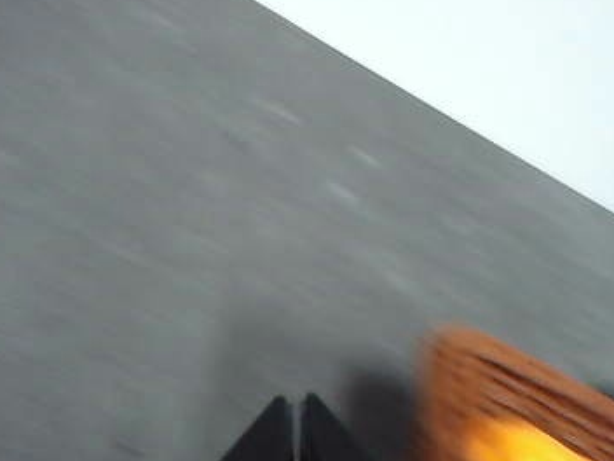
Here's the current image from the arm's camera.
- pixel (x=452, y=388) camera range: 279 millimetres.
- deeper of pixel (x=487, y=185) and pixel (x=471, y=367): Pixel (x=487, y=185).
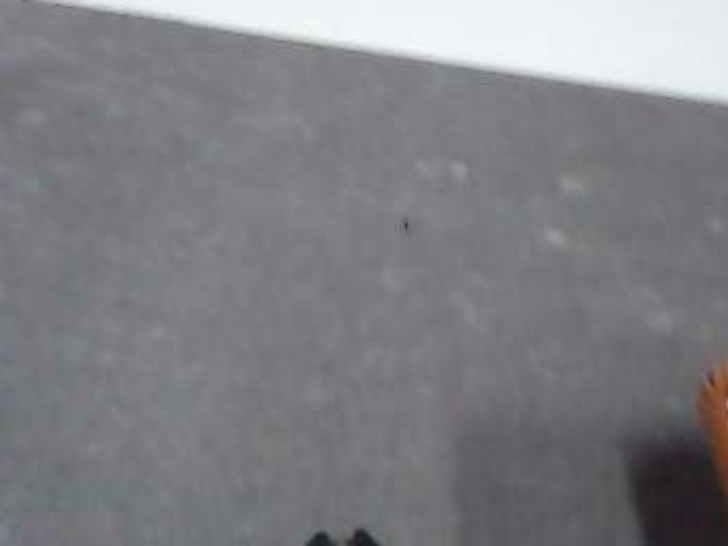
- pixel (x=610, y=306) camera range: 451 millimetres.
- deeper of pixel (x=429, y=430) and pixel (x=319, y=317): Pixel (x=319, y=317).
